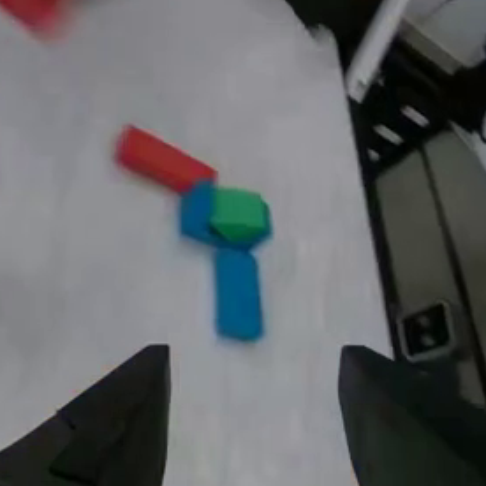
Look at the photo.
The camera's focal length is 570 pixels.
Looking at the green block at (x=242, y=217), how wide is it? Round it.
4 centimetres
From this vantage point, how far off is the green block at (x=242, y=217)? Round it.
38 centimetres
